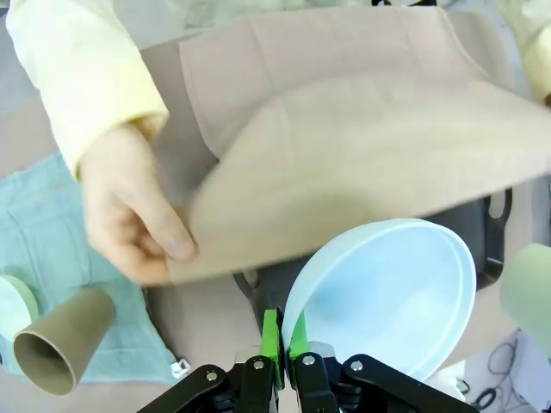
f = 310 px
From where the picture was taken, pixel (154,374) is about 41 cm away.
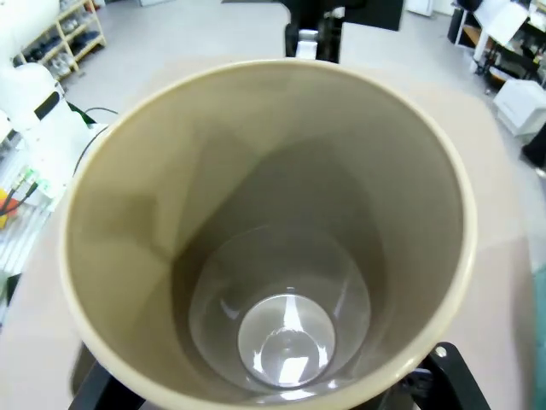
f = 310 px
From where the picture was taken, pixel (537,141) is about 143 cm away.
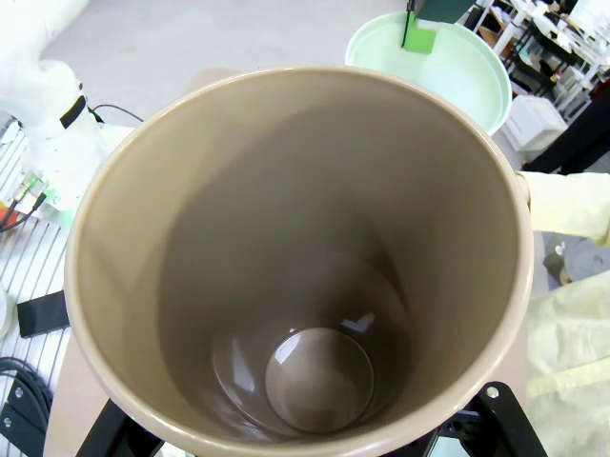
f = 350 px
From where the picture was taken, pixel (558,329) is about 39 cm away.
